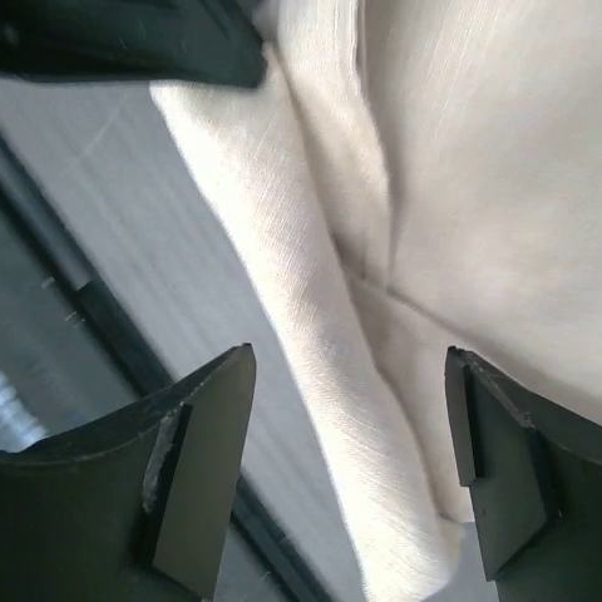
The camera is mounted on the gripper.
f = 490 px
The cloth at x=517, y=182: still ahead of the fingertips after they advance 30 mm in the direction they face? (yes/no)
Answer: Yes.
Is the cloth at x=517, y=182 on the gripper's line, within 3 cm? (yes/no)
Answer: No.
